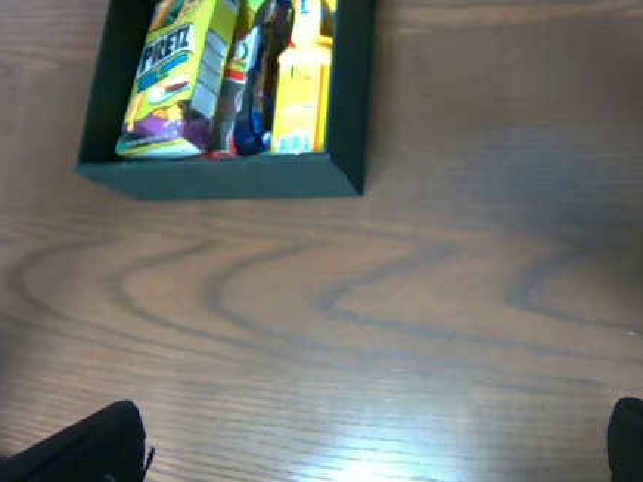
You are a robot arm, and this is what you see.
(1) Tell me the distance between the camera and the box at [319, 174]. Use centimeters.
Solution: 33.8
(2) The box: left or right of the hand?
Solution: left
